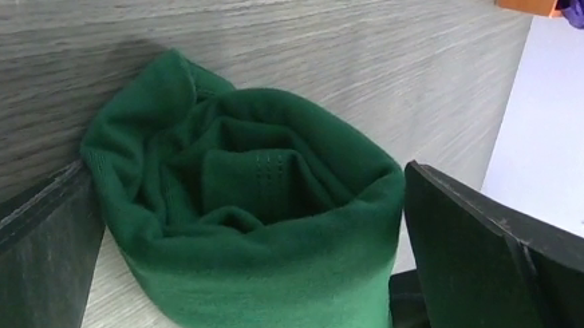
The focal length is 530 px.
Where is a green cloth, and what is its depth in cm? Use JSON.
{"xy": [252, 209], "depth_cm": 14.8}
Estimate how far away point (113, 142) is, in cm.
14.3
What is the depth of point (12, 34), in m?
0.121
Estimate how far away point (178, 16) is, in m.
0.162
